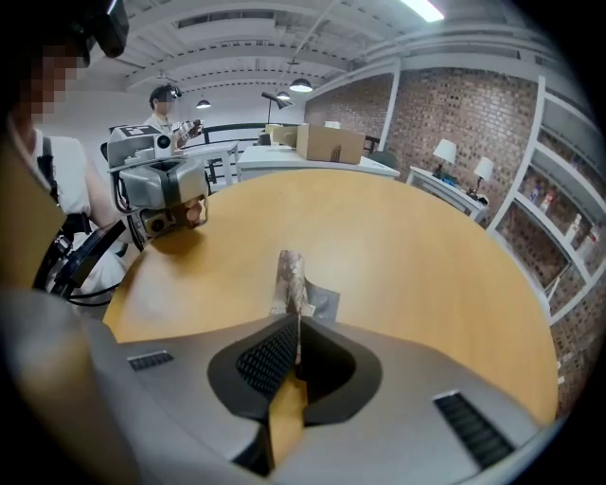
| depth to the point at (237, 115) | 187 cm |
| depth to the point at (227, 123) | 200 cm |
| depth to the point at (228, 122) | 198 cm |
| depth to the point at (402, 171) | 173 cm |
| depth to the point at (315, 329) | 9 cm |
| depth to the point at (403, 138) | 150 cm |
